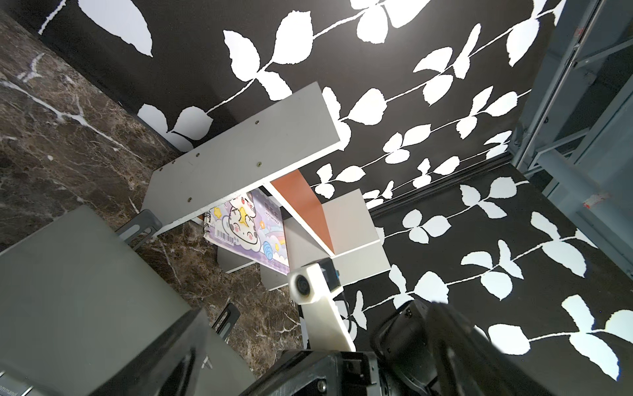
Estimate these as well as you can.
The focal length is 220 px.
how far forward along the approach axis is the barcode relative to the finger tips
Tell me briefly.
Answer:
Roughly 0.232m.
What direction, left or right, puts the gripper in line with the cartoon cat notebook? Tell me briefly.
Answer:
It's left for the cartoon cat notebook.
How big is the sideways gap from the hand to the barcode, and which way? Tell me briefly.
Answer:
For the barcode: 0.144m to the left.
